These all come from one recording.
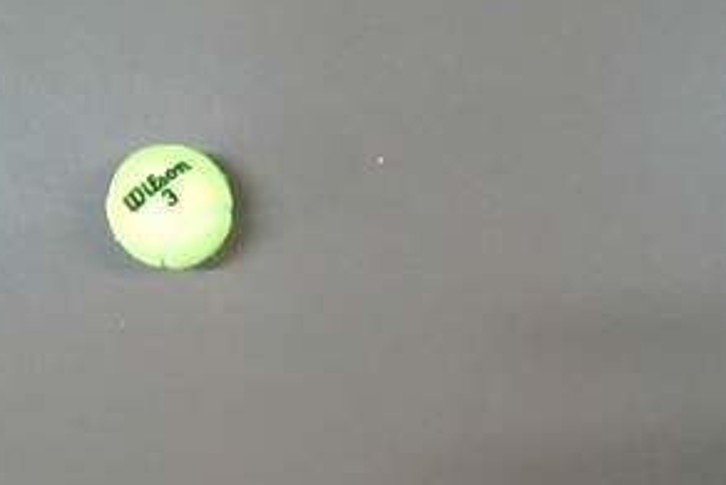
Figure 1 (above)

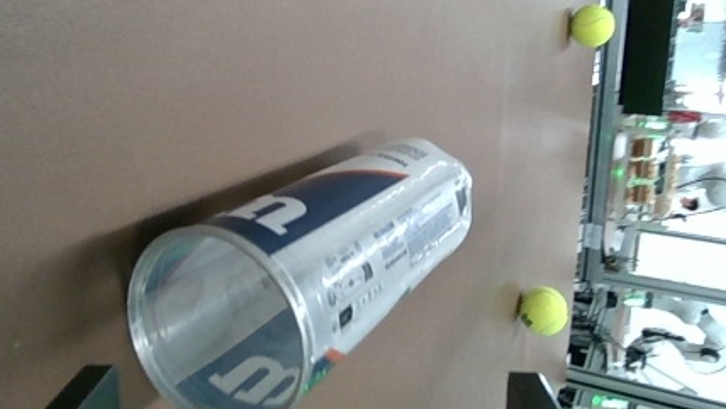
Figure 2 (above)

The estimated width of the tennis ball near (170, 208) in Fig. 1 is 71 mm.
